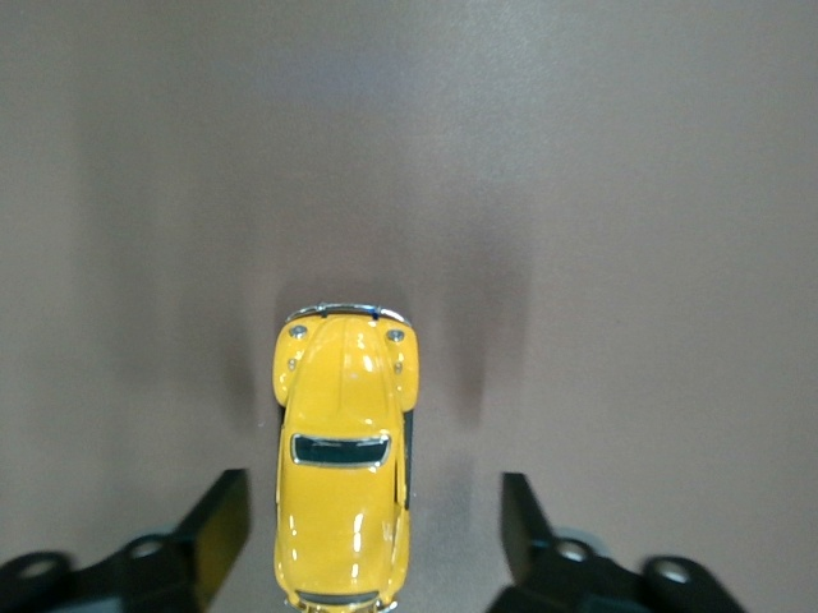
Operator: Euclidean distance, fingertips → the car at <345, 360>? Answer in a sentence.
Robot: The car at <345, 360> lies roughly 0.047 m from the fingertips.
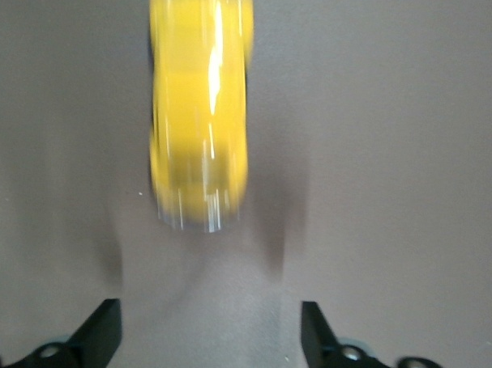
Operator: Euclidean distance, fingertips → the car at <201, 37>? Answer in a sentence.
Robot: The car at <201, 37> lies roughly 0.130 m from the fingertips.
